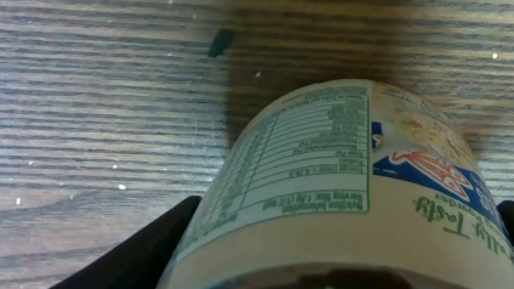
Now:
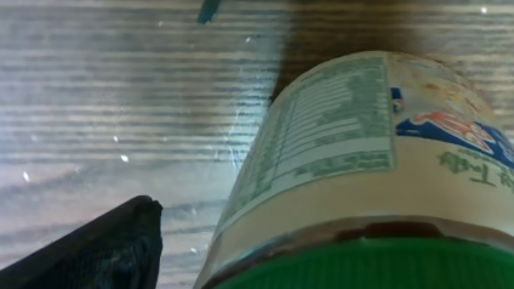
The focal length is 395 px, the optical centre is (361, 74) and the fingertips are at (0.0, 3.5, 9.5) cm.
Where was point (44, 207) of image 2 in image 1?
[34, 233]
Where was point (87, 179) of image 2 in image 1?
[81, 206]
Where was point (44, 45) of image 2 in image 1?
[49, 70]
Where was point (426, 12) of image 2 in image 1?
[436, 54]
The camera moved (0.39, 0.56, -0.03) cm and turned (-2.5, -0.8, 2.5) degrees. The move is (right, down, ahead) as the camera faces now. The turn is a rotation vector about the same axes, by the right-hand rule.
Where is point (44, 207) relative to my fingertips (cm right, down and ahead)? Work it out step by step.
In image 1: (34, 233)
Lens distortion: small
With the camera's turn undone = (34, 233) rotated by (2.5, 0.8, -2.5) degrees = (55, 225)
Disparity in y = 225 - 207 = 18 px
Pixels from centre = 225 - 74 = 151 px
Depth = (focal length × move down - pixels from centre × move ahead) / disparity = (395 × 0.56 - 151 × (-0.03)) / 18 = (221.2 - (-4.53)) / 18 = 225.73 / 18 = 12.5 cm
Right of the camera ≈ -10.2 cm
Down from the camera ≈ 4.3 cm
From the fingertips = (right, down, depth) - fingertips = (-10.2, 4.3, 12.5) - (0.0, 3.5, 9.5) = (-10.2, 0.8, 3.0) cm
Between the fingers? no
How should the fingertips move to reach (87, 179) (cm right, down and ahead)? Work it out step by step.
In image 1: (81, 206)
Lens distortion: small
With the camera's turn undone = (81, 206) rotated by (2.5, 0.8, -2.5) degrees = (99, 198)
Disparity in y = 198 - 179 = 19 px
Pixels from centre = 198 - 74 = 124 px
Depth = (focal length × move down - pixels from centre × move ahead) / disparity = (395 × 0.56 - 124 × (-0.03)) / 19 = (221.2 - (-3.72)) / 19 = 224.92 / 19 = 11.8 cm
Right of the camera = (x - centre x) × depth / focal length = (87 - 361) × 11.8 / 395 = -8.2 cm
Down from the camera = (y - centre y) × depth / focal length = (179 - 74) × 11.8 / 395 = 3.1 cm
From the fingertips = (right, down, depth) - fingertips = (-8.2, 3.1, 11.8) - (0.0, 3.5, 9.5) = (-8.2, -0.4, 2.3) cm
Between the fingers? no
